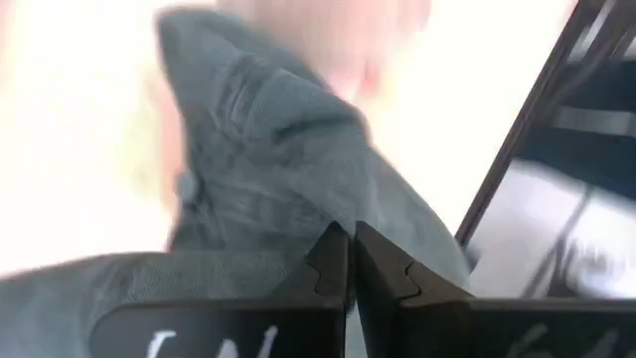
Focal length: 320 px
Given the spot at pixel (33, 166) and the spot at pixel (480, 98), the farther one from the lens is the spot at pixel (480, 98).
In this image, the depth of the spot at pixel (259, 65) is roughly 15 cm.
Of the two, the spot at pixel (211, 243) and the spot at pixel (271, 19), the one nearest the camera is the spot at pixel (211, 243).
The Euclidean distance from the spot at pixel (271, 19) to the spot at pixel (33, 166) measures 16 cm.
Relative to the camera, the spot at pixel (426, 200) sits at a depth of 29 cm.
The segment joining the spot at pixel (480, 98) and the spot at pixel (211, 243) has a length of 24 cm.
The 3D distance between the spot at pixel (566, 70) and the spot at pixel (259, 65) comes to 28 cm.
